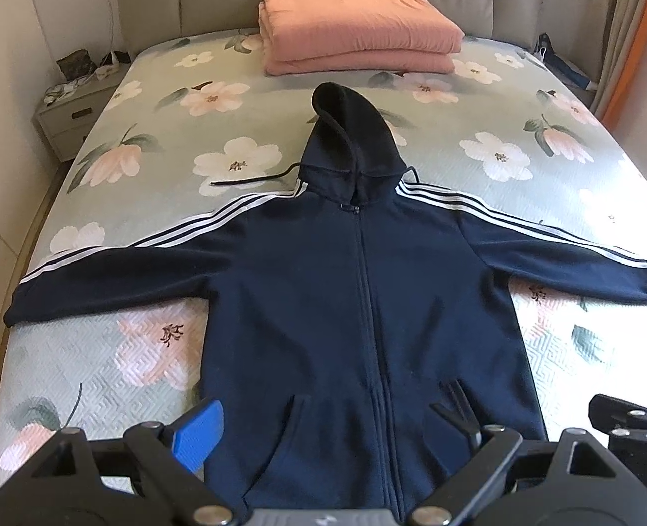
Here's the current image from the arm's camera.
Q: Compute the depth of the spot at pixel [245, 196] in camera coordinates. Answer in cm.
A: around 68.5 centimetres
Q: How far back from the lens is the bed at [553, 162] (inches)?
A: around 33.1 inches
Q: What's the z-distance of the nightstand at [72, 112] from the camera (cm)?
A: around 130.9 centimetres
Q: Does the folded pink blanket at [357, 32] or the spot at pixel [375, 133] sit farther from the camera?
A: the folded pink blanket at [357, 32]
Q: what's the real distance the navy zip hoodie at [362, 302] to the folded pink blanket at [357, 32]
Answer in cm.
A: around 84.4 centimetres
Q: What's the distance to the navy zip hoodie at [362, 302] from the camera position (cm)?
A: around 56.5 centimetres
